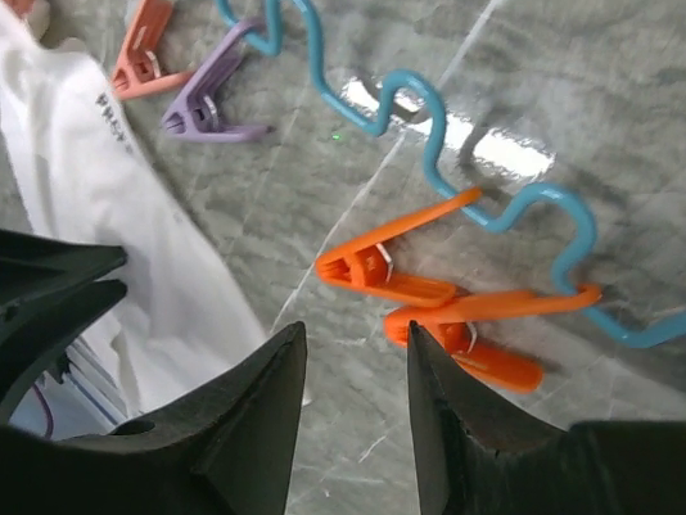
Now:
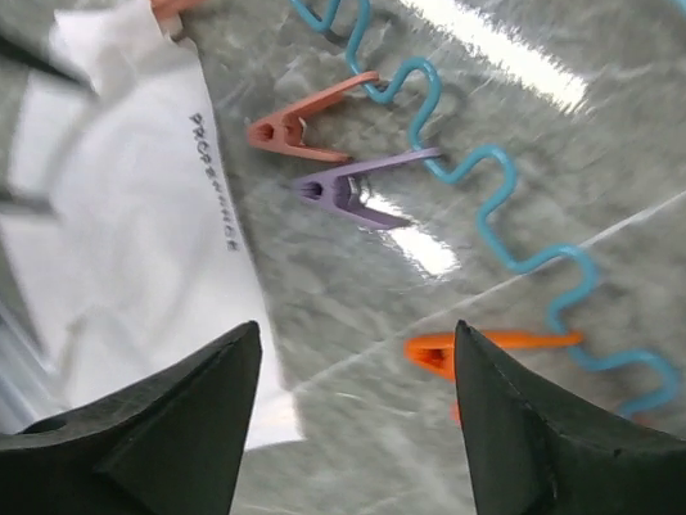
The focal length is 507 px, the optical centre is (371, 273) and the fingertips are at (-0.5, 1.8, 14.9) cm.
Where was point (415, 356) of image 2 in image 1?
[326, 273]
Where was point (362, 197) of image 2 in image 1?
[230, 111]
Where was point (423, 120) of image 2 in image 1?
out of view
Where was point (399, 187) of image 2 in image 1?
[256, 84]
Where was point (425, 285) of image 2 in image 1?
[320, 189]
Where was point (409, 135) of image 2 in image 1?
[220, 15]
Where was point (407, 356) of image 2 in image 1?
[321, 275]
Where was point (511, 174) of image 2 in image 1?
[306, 7]
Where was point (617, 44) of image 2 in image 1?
out of view
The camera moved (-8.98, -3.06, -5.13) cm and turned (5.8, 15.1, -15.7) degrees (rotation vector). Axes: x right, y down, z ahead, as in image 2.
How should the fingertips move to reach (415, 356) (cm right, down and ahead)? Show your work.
Match in image 1: (326, 273)
Lens distortion: small
With the camera's turn undone = (326, 273) rotated by (-5.8, -15.1, 15.7) degrees = (180, 294)
Shift in x = 180 - 415 = -235 px
Pixels from centre = 180 - 371 = -191 px
Depth = (focal length · move right - pixels from centre · move ahead) / shift = (507 · (-8.98) - (-191) · (-5.13)) / (-235) = (-4552.86 - 979.83) / (-235) = -5532.69 / (-235) = 23.5 cm
Right of the camera = (x - centre x) · depth / focal length = (415 - 371) · 23.5 / 507 = 2.0 cm
Down from the camera = (y - centre y) · depth / focal length = (356 - 273) · 23.5 / 507 = 3.8 cm
Offset = (right, down, depth) - fingertips = (2.0, 3.8, 23.5) - (-0.5, 1.8, 14.9) = (2.5, 2.0, 8.6) cm
Would the fingertips close on that exact spot? no
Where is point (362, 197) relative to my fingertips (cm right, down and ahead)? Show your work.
Match in image 1: (230, 111)
Lens distortion: small
With the camera's turn undone = (230, 111) rotated by (-5.8, -15.1, 15.7) degrees = (129, 99)
Shift in x = 129 - 362 = -233 px
Pixels from centre = 129 - 371 = -242 px
Depth = (focal length · move right - pixels from centre · move ahead) / shift = (507 · (-8.98) - (-242) · (-5.13)) / (-233) = (-4552.86 - 1241.46) / (-233) = -5794.32 / (-233) = 24.9 cm
Right of the camera = (x - centre x) · depth / focal length = (362 - 371) · 24.9 / 507 = -0.4 cm
Down from the camera = (y - centre y) · depth / focal length = (197 - 273) · 24.9 / 507 = -3.7 cm
Offset = (right, down, depth) - fingertips = (-0.4, -3.7, 24.9) - (-0.5, 1.8, 14.9) = (0.1, -5.5, 10.0) cm
Would the fingertips close on that exact spot? no
